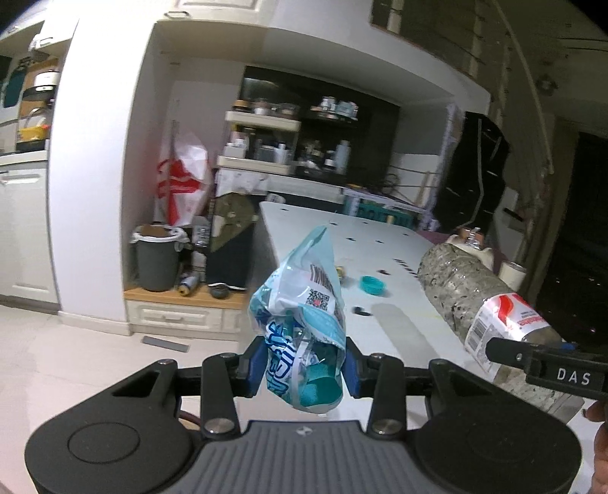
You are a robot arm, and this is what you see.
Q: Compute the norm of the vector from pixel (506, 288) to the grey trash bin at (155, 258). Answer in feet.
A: That's roughly 4.3 ft.
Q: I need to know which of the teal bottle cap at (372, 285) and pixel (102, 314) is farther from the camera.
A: Pixel (102, 314) lies farther out.
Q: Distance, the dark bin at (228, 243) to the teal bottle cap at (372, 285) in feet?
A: I get 3.0 ft.
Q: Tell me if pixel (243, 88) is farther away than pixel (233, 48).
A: Yes
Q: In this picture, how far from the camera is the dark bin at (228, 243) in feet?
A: Depth: 4.2 ft.
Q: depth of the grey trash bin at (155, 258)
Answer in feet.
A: It's 3.9 ft away.
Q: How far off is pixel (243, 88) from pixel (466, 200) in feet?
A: Just about 4.4 ft.
